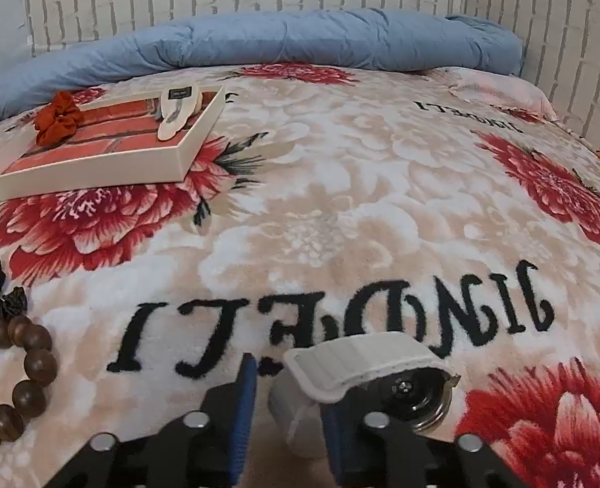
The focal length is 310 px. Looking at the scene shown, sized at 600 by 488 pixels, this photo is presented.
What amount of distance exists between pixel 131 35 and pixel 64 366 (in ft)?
2.971

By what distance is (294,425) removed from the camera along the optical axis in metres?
0.087

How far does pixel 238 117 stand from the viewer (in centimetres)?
39.7

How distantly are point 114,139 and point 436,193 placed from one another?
38.1 centimetres

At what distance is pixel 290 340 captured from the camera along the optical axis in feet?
0.498

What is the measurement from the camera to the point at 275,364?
0.141 metres

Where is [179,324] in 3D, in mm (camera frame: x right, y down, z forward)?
(-63, 42, 152)

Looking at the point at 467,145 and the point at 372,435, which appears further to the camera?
the point at 467,145

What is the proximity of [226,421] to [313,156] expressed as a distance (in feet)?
0.875

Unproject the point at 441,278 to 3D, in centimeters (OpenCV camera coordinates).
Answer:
(9.0, 2.0, 18.5)

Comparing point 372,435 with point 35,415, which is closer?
point 372,435

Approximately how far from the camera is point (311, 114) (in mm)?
395

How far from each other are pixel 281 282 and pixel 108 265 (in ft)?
0.392

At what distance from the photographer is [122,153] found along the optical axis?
0.232 metres

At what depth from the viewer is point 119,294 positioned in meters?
0.166

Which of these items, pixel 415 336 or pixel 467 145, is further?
pixel 467 145

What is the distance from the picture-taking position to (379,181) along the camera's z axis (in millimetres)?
269

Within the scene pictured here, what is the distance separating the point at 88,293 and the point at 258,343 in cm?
11.6

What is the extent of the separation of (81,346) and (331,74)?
0.702m

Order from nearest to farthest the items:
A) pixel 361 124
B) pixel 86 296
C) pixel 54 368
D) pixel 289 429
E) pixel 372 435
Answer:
pixel 372 435, pixel 289 429, pixel 54 368, pixel 86 296, pixel 361 124

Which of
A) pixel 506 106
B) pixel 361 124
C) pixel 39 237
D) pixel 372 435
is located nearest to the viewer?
pixel 372 435

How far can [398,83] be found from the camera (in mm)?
664

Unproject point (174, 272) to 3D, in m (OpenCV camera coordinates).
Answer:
(-0.078, 0.016, 0.182)
